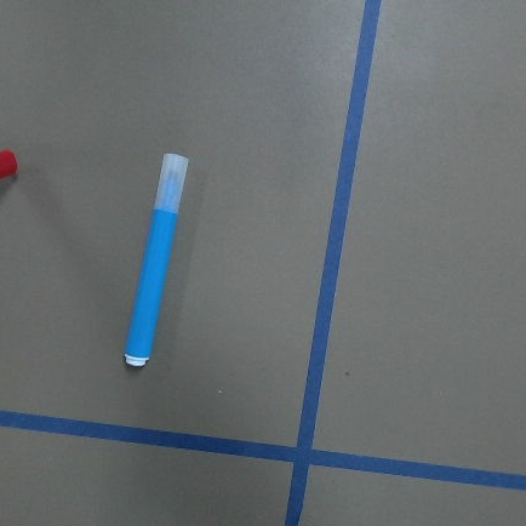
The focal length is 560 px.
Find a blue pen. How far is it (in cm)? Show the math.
Location: (175, 165)
Edge pixels: (135, 364), (177, 155)
Size in pixels = sqrt((177 - 135)**2 + (364 - 155)**2) = 213 px
Actual size ~ 13.2 cm
Distance from the camera = focal length * actual size / size in pixels = 560 * 13.2 / 213 = 34.7 cm
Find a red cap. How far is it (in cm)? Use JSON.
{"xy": [0, 165], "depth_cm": 33.6}
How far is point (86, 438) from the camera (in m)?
0.357
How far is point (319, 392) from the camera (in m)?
0.364
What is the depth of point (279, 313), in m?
0.362
